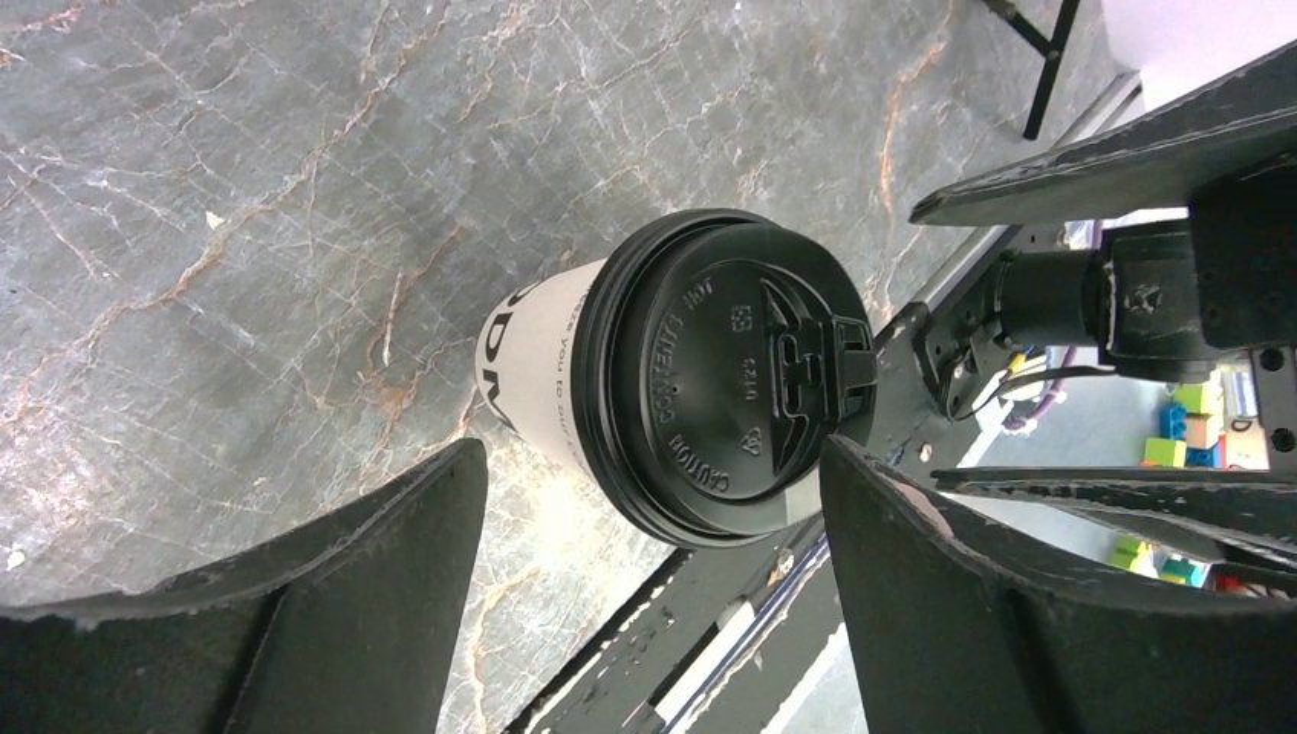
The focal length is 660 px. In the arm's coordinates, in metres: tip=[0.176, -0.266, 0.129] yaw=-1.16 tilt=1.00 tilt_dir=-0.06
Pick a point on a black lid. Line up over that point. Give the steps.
Black lid: pixel (731, 375)
Going straight down, the gripper lands at: (650, 451)
Offset right in the picture: about 0.023 m
Offset up in the picture: about 0.016 m
Picture right, in the arm's axes = (cos(yaw), sin(yaw)) = (cos(-1.16), sin(-1.16)) = (0.399, -0.917)
Picture up, in the arm's axes = (-sin(yaw), cos(yaw)) = (0.917, 0.399)
Move = offset right * picture right + offset up * picture up = 0.023 * (0.399, -0.917) + 0.016 * (0.917, 0.399) = (0.024, -0.015) m
Target = tip + move = (0.176, -0.266) + (0.024, -0.015) = (0.200, -0.281) m
Length of the move = sqrt(0.024^2 + (-0.015)^2) = 0.028 m
Lined up before moving (within 0.02 m)? 0.028 >= 0.02, so no
